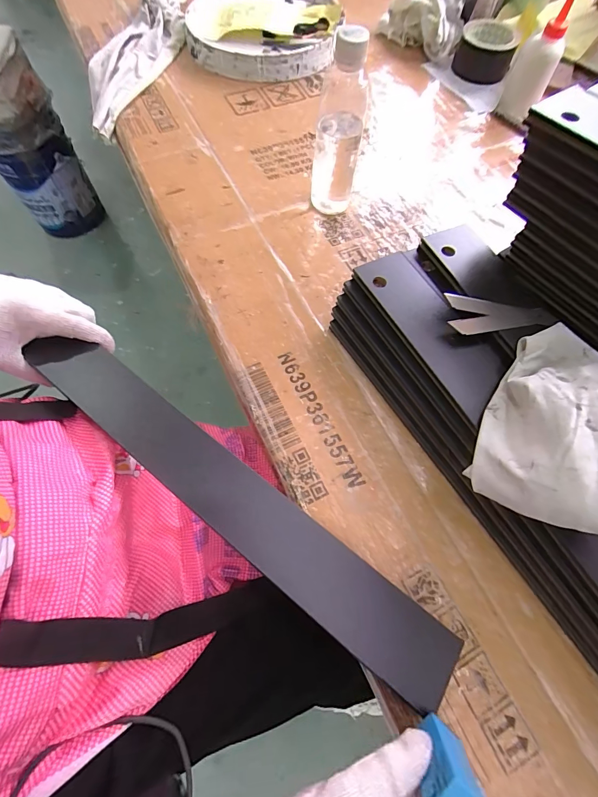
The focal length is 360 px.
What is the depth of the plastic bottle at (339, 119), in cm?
43.1
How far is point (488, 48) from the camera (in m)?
0.590
